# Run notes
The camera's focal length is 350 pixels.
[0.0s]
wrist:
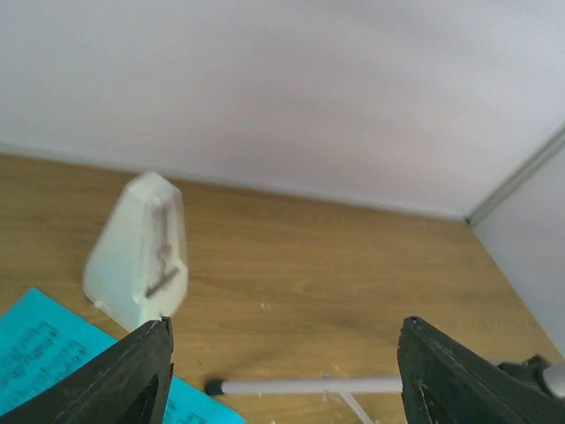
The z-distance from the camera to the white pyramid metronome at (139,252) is 35.1 cm.
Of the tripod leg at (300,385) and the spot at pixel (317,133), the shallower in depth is the tripod leg at (300,385).
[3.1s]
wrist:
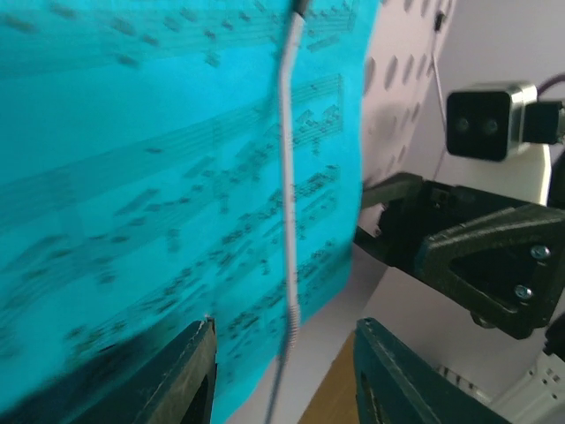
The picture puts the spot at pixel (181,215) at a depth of 8.7 cm.
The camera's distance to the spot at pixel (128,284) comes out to 8.0 cm.
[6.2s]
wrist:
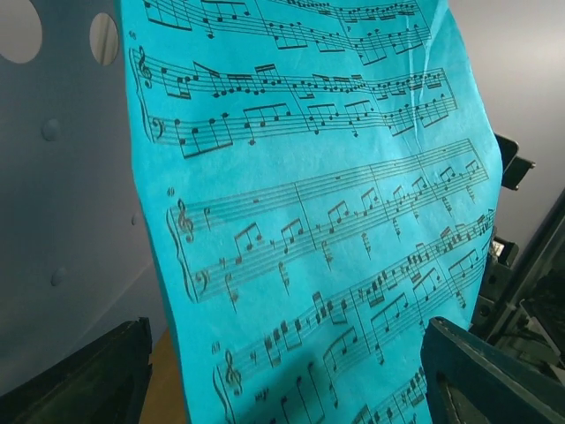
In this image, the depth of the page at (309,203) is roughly 11.2 cm.
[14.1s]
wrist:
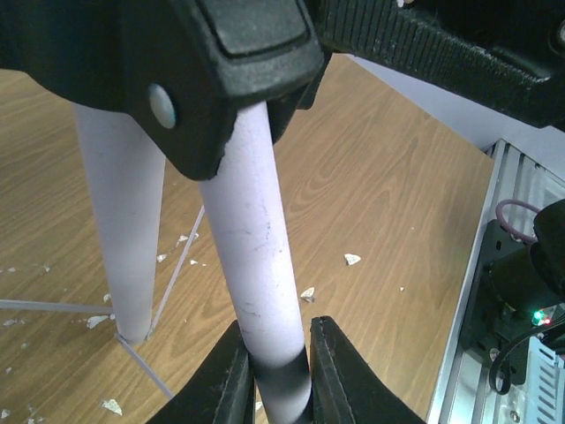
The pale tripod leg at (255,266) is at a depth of 6.4 cm.
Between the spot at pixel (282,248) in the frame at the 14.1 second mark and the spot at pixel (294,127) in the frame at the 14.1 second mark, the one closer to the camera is the spot at pixel (282,248) in the frame at the 14.1 second mark.
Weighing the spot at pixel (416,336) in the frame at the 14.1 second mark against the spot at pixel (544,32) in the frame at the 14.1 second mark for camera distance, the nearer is the spot at pixel (544,32) in the frame at the 14.1 second mark.
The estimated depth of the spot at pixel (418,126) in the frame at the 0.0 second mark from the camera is 69.0 cm.
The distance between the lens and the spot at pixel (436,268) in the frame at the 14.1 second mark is 38.4 cm.
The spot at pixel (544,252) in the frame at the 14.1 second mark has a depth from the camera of 32.1 cm.
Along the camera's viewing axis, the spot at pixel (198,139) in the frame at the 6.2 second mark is 9.8 cm out.
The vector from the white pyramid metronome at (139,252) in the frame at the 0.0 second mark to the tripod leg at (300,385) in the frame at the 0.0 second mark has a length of 21.1 cm.
